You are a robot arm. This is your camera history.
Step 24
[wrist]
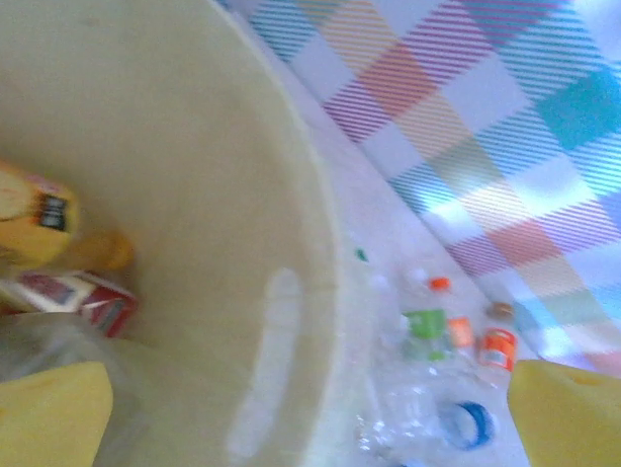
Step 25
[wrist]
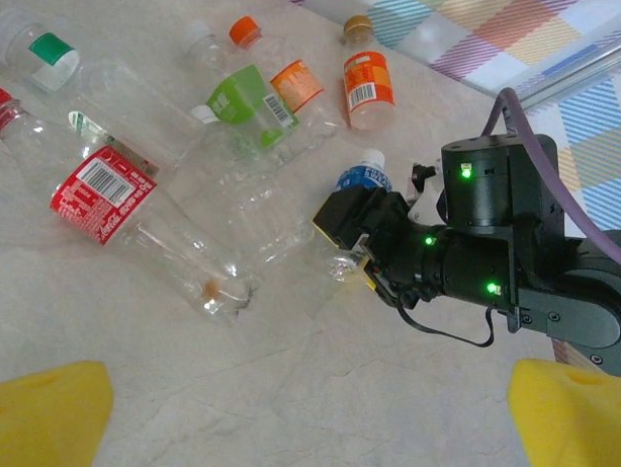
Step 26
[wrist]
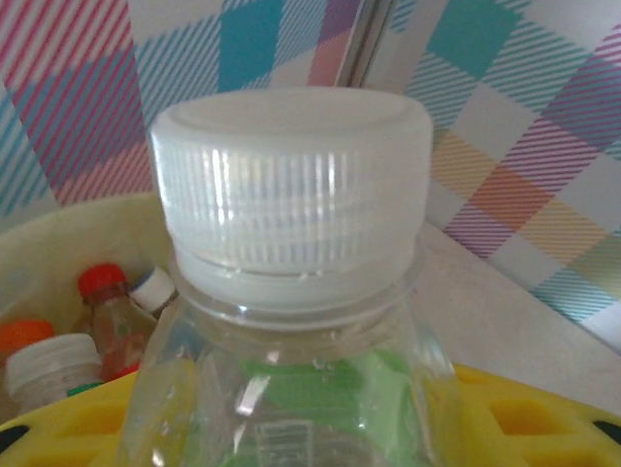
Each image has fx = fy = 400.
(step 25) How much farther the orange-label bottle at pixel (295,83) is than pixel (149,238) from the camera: 0.107 meters.
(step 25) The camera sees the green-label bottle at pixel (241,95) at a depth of 0.366 meters.
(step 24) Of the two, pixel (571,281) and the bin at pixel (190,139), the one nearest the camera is the bin at pixel (190,139).
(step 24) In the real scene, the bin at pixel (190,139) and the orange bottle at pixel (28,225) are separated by 0.117 meters, point to point.
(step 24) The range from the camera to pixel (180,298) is 0.282 meters.
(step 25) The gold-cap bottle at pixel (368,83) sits 0.480 meters from the camera.
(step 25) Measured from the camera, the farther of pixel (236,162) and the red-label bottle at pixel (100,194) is pixel (236,162).
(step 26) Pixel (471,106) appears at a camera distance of 0.555 meters.
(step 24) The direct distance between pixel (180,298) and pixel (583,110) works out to 0.530 meters.
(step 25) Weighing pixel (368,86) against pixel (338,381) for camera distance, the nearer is pixel (338,381).
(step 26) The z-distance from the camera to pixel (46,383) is 0.190 meters.
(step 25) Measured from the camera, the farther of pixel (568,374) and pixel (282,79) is pixel (282,79).
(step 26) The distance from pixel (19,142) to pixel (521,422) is 0.291 meters.
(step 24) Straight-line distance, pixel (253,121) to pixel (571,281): 0.703 meters.
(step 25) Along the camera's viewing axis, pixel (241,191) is 0.348 meters out.
